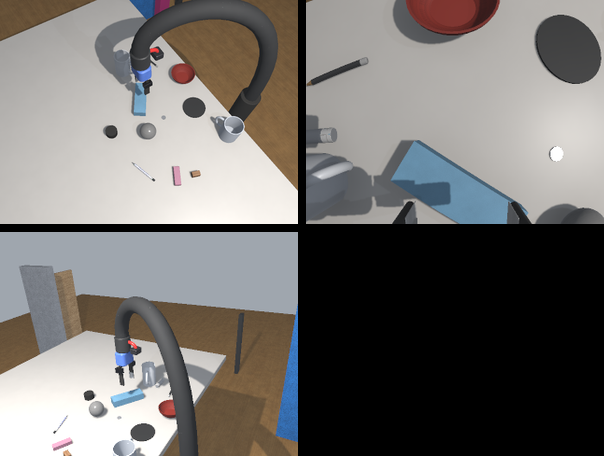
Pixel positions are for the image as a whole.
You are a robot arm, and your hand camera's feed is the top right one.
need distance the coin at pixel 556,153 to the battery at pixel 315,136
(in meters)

~0.297 meters

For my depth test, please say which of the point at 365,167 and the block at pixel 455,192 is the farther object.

the point at 365,167

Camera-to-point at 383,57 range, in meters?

~0.268 meters

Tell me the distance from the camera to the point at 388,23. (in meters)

~0.272 meters

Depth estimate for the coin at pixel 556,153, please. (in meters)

~0.254 meters

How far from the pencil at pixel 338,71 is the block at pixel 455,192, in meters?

~0.204 meters

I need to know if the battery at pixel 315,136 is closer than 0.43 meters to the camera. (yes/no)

yes

